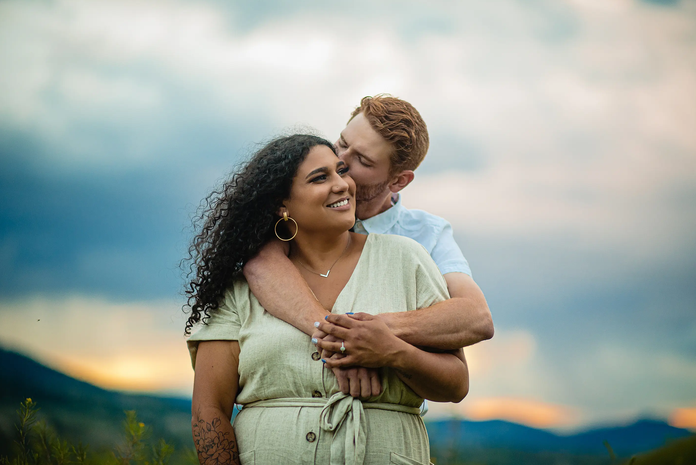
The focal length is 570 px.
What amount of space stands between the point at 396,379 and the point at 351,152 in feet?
4.81

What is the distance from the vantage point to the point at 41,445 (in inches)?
185

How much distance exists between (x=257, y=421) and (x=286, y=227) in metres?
0.95

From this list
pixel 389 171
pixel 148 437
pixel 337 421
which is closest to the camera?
pixel 337 421

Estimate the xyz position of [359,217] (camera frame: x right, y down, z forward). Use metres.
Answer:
(0.07, -0.09, 3.61)

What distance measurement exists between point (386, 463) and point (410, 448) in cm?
13

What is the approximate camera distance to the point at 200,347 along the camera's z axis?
262 cm

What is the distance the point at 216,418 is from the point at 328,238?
3.17 feet

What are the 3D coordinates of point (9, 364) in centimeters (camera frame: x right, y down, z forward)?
(-329, 128, 555)

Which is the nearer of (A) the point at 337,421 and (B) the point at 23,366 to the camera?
(A) the point at 337,421

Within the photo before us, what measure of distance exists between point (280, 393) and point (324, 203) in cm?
88

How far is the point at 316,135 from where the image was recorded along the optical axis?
305cm

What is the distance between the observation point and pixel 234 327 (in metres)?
2.62

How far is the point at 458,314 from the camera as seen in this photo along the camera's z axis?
2.48m

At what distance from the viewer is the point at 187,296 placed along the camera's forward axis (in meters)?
2.81

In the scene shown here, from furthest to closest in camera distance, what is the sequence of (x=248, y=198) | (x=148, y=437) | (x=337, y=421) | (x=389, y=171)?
1. (x=148, y=437)
2. (x=389, y=171)
3. (x=248, y=198)
4. (x=337, y=421)

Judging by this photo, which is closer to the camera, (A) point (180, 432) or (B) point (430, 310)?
(B) point (430, 310)

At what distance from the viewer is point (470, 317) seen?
2505mm

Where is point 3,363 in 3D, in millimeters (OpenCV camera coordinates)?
(-3343, 1268, 5549)

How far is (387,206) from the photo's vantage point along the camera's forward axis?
12.1 feet

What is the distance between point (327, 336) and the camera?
91.8 inches

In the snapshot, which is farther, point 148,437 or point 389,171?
point 148,437

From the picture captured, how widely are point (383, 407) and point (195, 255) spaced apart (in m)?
1.24
